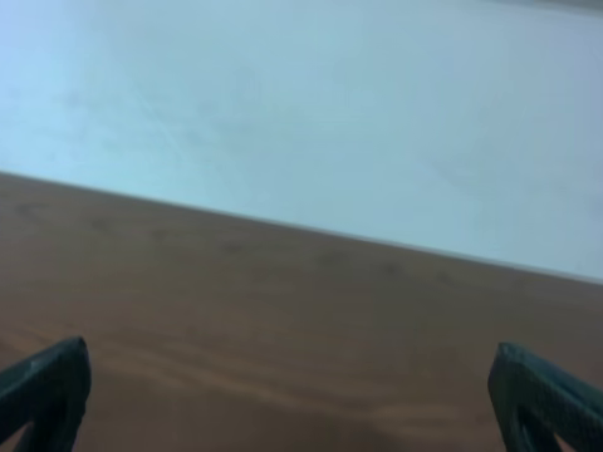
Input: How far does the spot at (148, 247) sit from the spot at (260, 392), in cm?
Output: 26.9
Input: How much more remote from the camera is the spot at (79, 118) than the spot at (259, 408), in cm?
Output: 28.1
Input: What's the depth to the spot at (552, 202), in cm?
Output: 59.2
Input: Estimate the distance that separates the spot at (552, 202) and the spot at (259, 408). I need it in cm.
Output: 50.5
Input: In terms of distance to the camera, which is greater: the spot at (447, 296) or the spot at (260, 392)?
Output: spot at (447, 296)
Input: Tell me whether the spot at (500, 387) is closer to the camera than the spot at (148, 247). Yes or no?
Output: yes
